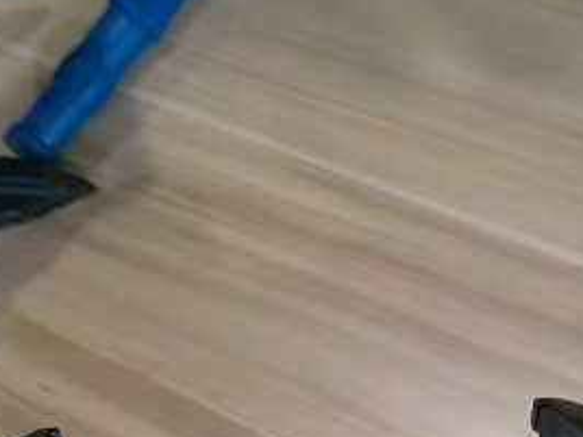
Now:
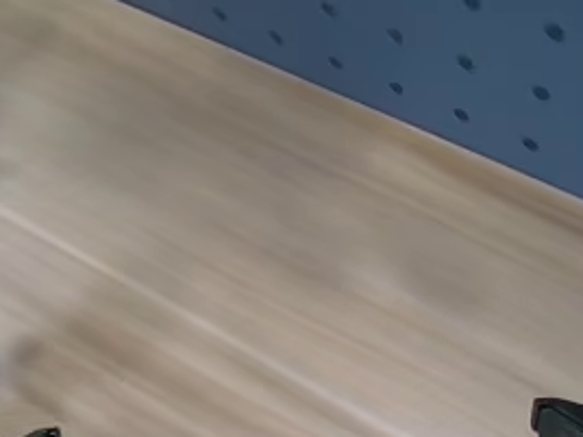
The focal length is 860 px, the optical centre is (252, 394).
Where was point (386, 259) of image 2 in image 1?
[451, 41]
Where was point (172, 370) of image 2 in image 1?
[232, 193]
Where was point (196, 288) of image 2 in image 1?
[247, 102]
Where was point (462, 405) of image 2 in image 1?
[554, 185]
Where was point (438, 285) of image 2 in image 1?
[512, 61]
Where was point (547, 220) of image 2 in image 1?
out of view
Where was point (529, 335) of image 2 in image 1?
out of view
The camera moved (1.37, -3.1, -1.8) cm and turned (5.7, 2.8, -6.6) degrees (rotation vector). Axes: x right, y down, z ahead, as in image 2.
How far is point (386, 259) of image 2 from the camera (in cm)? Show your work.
Match in image 1: (451, 41)
Lens distortion: small
Corrected for the turn = (451, 41) rotated by (-5.7, -2.8, 6.6) degrees = (434, 162)
Parallax in y = 162 - 259 = -97 px
Pixels from centre = 162 - 394 = -232 px
Depth = (focal length * move down - pixels from centre * move ahead) / parallax = (860 * (-3.1) - (-232) * (-1.8)) / (-97) = (-2666 - 417.6) / (-97) = -3083.6 / (-97) = 31.8 cm
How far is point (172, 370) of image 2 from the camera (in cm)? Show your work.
Match in image 1: (232, 193)
Lens distortion: small
Corrected for the turn = (232, 193) rotated by (-5.7, -2.8, 6.6) degrees = (209, 278)
Parallax in y = 278 - 370 = -92 px
Pixels from centre = 278 - 394 = -116 px
Depth = (focal length * move down - pixels from centre * move ahead) / parallax = (860 * (-3.1) - (-116) * (-1.8)) / (-92) = (-2666 - 208.8) / (-92) = -2874.8 / (-92) = 31.2 cm
